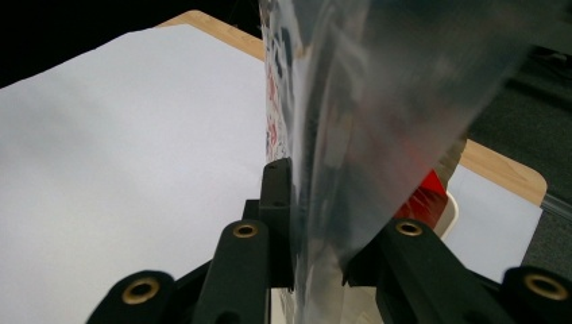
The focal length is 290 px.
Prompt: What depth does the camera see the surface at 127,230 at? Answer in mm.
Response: 349 millimeters

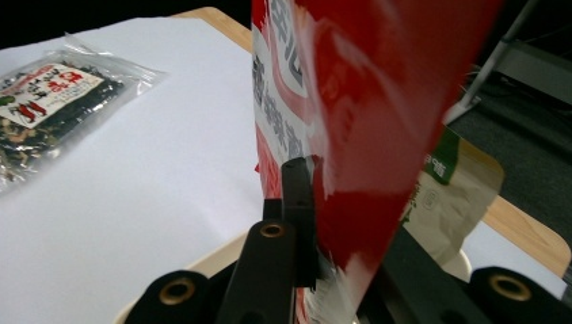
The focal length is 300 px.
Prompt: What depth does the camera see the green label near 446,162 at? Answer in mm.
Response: 185 millimeters

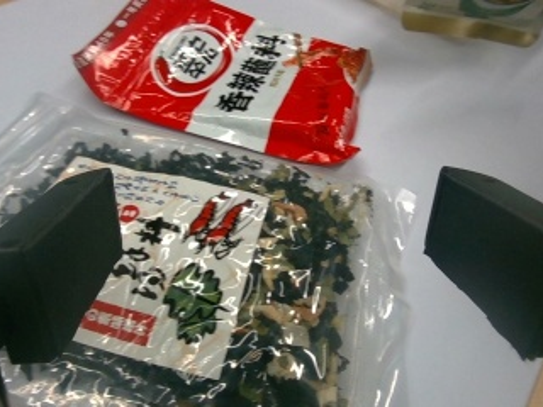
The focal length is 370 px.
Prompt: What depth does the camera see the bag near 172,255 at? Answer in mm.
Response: 179 millimeters

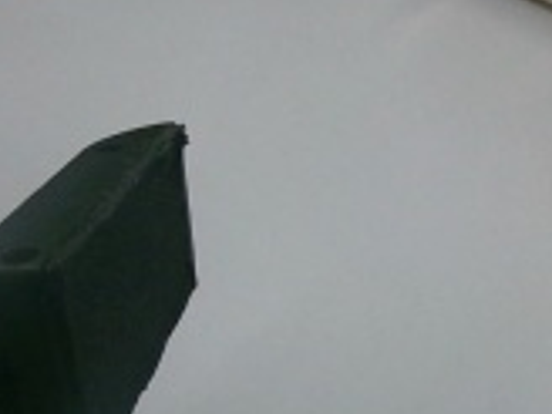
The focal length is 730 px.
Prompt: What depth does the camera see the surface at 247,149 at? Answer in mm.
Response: 351 millimeters

